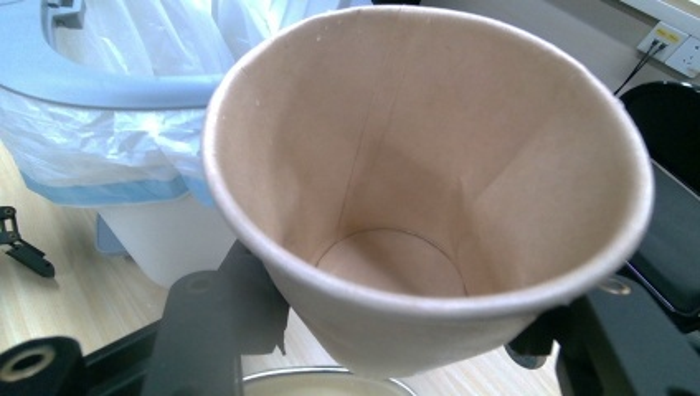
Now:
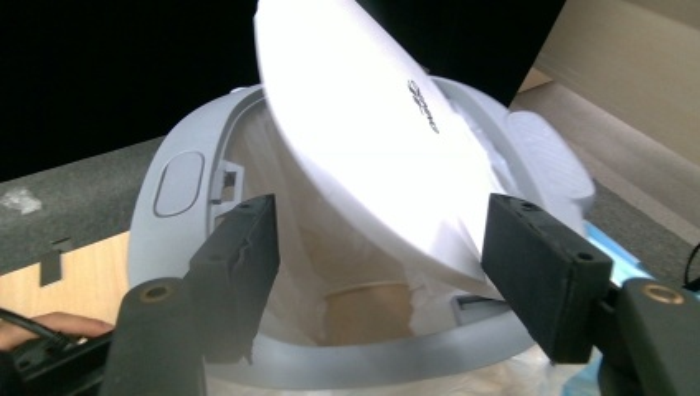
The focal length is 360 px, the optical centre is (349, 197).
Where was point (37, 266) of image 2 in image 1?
out of view
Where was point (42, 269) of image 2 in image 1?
out of view
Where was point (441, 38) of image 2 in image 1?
out of view
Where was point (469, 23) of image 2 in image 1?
out of view
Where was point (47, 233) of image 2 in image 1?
out of view
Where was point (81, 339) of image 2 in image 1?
out of view
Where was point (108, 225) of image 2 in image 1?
out of view
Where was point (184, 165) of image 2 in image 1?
out of view
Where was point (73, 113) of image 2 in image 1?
out of view
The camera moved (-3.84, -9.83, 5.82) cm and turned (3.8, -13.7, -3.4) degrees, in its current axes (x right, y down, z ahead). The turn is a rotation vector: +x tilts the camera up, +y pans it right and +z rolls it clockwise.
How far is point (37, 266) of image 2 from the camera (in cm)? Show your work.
Same point in image 1: out of view, so can't triangulate
Depth by eye: about 41.1 cm
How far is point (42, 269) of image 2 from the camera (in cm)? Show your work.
Same point in image 1: out of view, so can't triangulate
Depth by eye: about 40.7 cm
